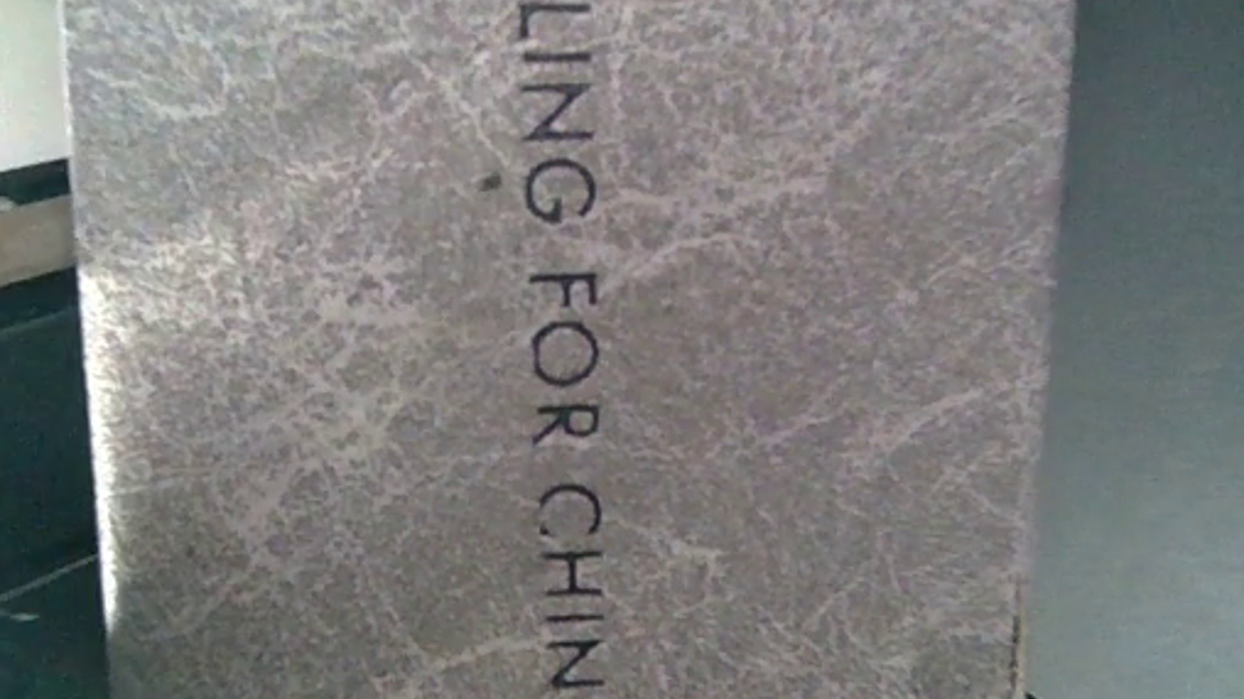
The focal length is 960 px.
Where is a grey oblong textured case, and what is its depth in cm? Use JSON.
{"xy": [568, 212], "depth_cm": 6.3}
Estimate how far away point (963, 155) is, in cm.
6.4
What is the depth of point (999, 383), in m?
0.066
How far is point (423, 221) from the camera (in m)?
0.063
